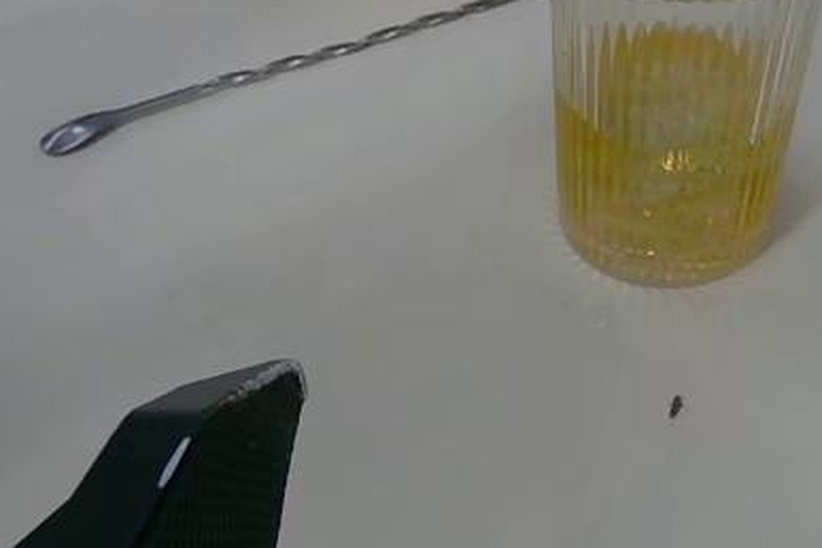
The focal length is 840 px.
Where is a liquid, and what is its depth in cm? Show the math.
Pixel: (670, 151)
Opposite edges: (559, 153), (782, 153)
Apparent size = 782 - 559 = 223 px
True size ~ 6.2 cm
Depth = focal length * true size / apparent size = 840 * 6.2 / 223 = 23.4 cm
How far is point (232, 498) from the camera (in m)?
0.079
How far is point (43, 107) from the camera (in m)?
0.334
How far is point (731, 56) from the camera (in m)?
0.194
